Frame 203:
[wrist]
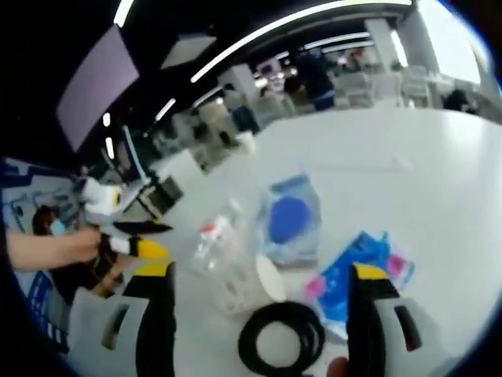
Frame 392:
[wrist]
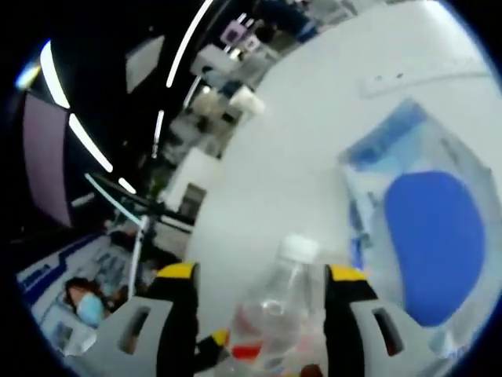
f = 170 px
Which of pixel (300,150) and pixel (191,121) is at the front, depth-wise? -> pixel (300,150)
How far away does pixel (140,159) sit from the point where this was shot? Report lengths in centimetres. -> 359.8 centimeters
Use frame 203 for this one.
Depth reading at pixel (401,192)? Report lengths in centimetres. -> 23.5 centimeters
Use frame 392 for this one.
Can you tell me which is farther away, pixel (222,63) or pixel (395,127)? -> pixel (222,63)
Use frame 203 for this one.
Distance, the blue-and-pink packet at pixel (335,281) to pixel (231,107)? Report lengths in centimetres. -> 369.1 centimeters
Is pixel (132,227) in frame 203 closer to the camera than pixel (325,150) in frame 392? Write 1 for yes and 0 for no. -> 0
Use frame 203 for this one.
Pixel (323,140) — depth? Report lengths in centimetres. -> 53.9 centimeters
